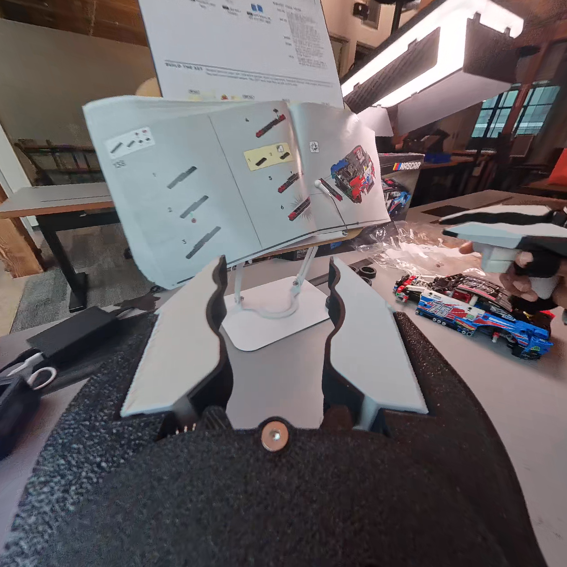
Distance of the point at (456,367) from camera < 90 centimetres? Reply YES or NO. YES
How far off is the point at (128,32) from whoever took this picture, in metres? 2.584 metres
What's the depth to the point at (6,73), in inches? 88.9 inches
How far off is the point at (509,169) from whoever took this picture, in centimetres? 255.2 centimetres
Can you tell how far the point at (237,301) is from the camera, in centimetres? 46.1 centimetres
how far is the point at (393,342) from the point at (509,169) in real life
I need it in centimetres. 365.3 centimetres
